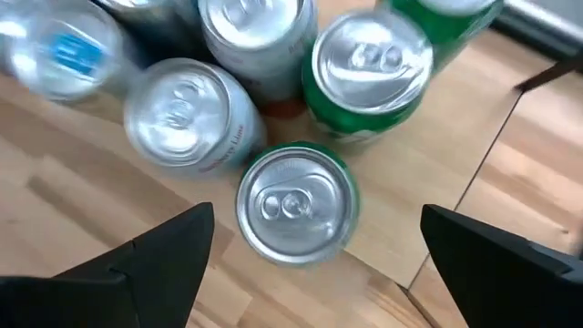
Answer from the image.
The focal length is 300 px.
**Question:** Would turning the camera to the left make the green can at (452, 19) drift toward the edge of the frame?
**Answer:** yes

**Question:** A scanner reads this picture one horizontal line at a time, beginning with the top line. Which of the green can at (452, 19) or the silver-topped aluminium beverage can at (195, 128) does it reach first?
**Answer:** the green can

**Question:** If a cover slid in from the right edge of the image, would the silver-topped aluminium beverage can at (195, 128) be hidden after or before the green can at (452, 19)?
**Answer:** after

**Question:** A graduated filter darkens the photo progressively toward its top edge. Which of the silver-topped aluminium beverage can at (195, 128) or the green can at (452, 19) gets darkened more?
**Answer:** the green can

